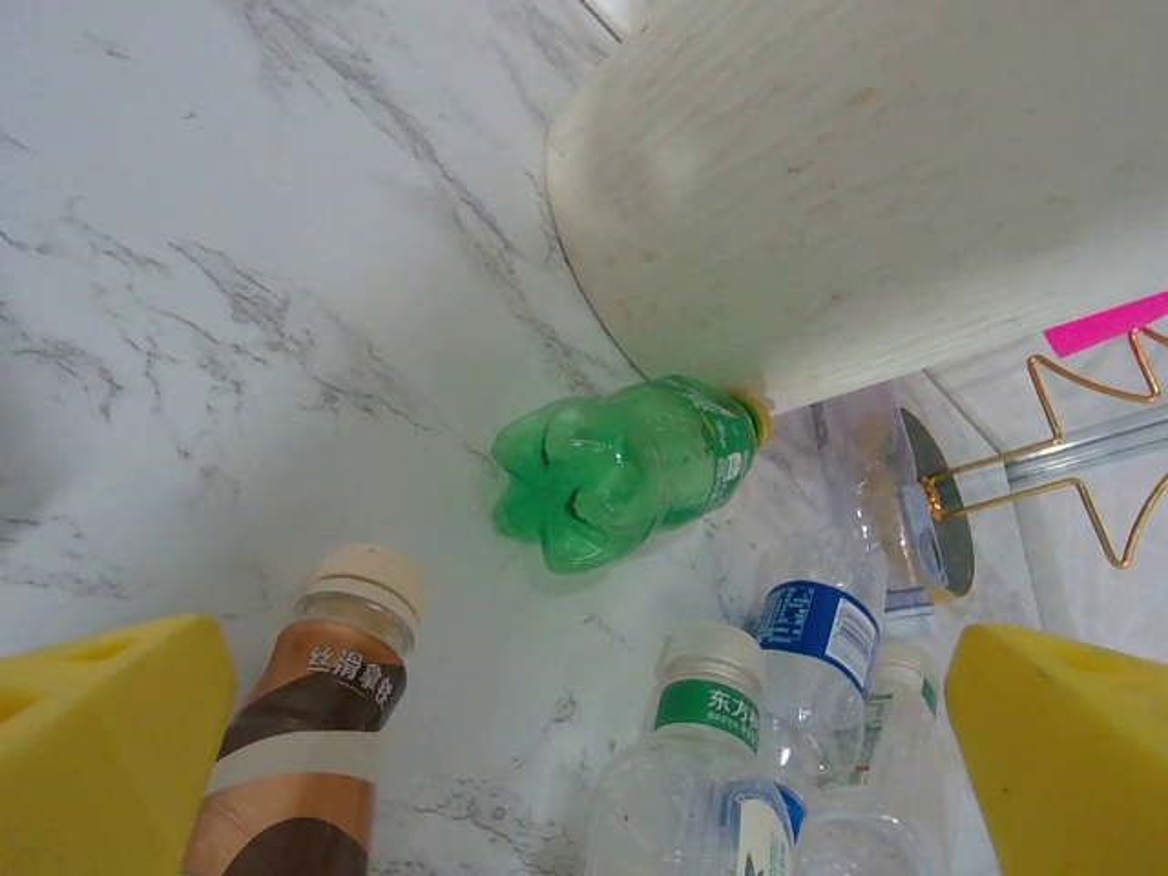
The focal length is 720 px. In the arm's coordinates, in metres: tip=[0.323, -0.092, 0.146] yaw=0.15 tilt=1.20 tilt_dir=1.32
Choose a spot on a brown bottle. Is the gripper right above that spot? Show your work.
Brown bottle: pixel (312, 732)
Spot straight below the gripper: (277, 718)
Offset right in the picture ≈ 0.008 m
Offset up in the picture ≈ -0.003 m
Picture right, in the arm's axes = (cos(yaw), sin(yaw)) = (cos(0.15), sin(0.15)) = (0.989, 0.149)
Picture up, in the arm's axes = (-sin(yaw), cos(yaw)) = (-0.149, 0.989)
Move = offset right × picture right + offset up × picture up = 0.008 × (0.989, 0.149) + (-0.003) × (-0.149, 0.989) = (0.008, -0.002) m
New position = tip + move = (0.323, -0.092) + (0.008, -0.002) = (0.331, -0.094) m
Length of the move = √(0.008² + (-0.002)²) = 0.008 m
Lined up (within 0.02 m)? 0.008 < 0.02, so yes
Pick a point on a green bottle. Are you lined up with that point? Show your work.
Green bottle: pixel (630, 466)
Spot straight below the gripper: (277, 718)
Offset right in the picture ≈ 0.095 m
Offset up in the picture ≈ 0.089 m
Picture right, in the arm's axes = (cos(yaw), sin(yaw)) = (cos(0.15), sin(0.15)) = (0.989, 0.149)
Picture up, in the arm's axes = (-sin(yaw), cos(yaw)) = (-0.149, 0.989)
Move = offset right × picture right + offset up × picture up = 0.095 × (0.989, 0.149) + 0.089 × (-0.149, 0.989) = (0.081, 0.102) m
New position = tip + move = (0.323, -0.092) + (0.081, 0.102) = (0.404, 0.010) m
Length of the move = √(0.081² + 0.102²) = 0.130 m
Lined up (within 0.02 m)? 0.130 ≥ 0.02, so no
